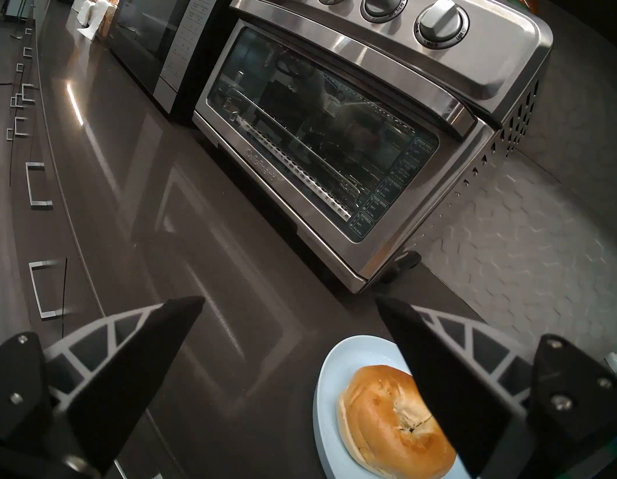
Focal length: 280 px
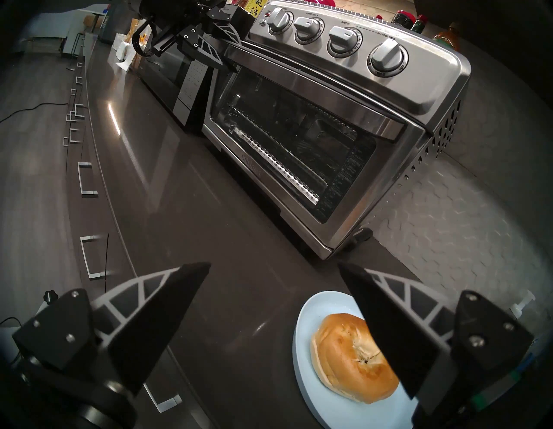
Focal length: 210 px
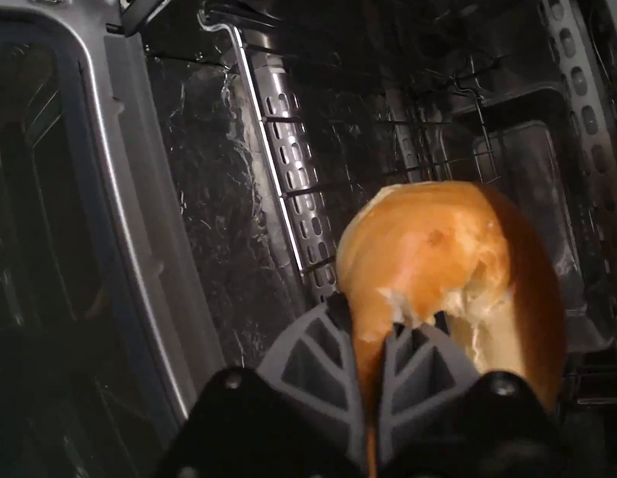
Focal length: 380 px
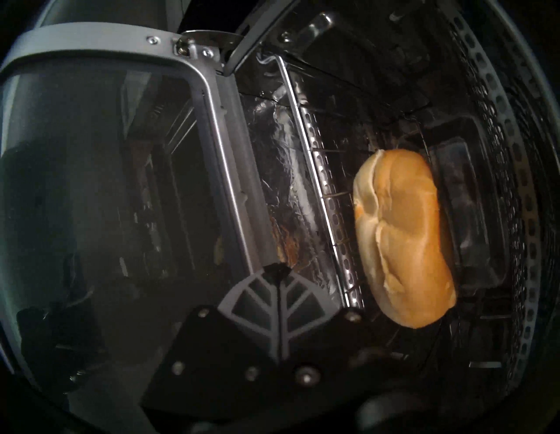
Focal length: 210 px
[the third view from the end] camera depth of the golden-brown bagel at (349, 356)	17.3 cm
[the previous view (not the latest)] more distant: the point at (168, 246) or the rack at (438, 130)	The rack at (438, 130)
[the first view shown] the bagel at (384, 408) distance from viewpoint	19.3 cm
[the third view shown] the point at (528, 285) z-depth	10.8 cm
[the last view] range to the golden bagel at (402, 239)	8.9 cm
